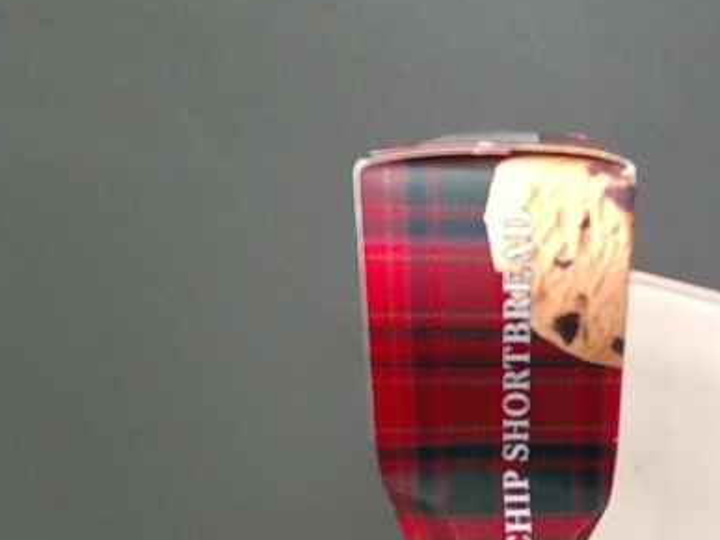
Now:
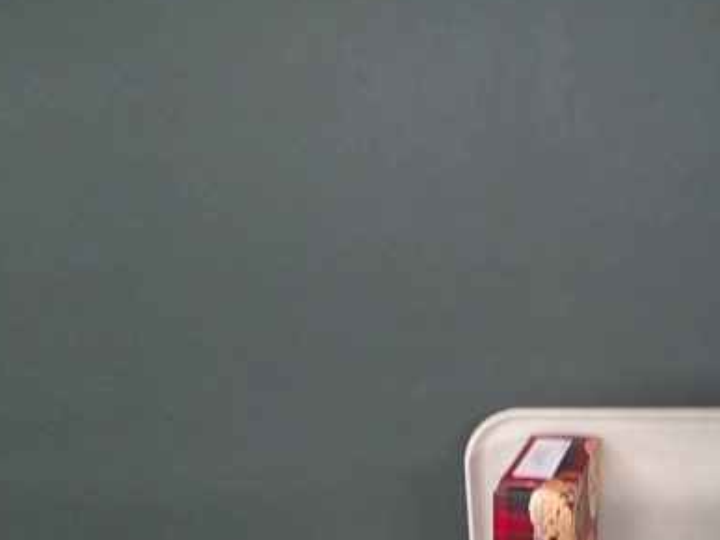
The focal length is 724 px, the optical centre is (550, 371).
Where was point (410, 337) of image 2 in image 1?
hidden
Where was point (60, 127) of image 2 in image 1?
out of view
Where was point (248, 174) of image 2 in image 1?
[523, 11]
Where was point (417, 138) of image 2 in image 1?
[696, 37]
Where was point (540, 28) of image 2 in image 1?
out of view
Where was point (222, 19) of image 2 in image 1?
out of view
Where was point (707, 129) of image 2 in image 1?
out of view
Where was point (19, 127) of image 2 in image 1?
out of view
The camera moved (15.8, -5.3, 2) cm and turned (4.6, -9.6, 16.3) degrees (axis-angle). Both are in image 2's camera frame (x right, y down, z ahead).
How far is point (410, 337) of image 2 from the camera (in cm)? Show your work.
In image 1: hidden, so can't triangulate
Depth by eye ≈ 38.4 cm
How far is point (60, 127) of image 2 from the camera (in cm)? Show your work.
In image 1: out of view, so can't triangulate
Depth by eye ≈ 37.7 cm
